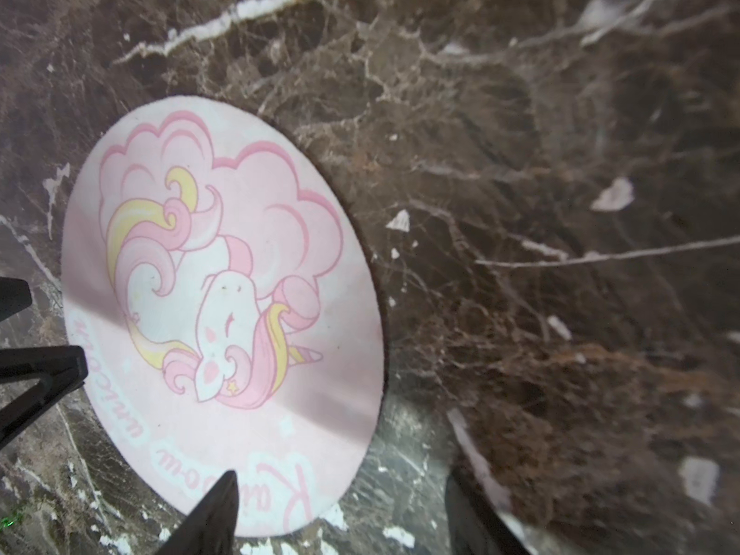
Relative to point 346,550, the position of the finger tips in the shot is higher.
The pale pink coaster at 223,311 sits 13.0 cm from the camera.
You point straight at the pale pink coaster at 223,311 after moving 5.3 cm to the left and 1.8 cm up.
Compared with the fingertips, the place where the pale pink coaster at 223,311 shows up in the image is higher.
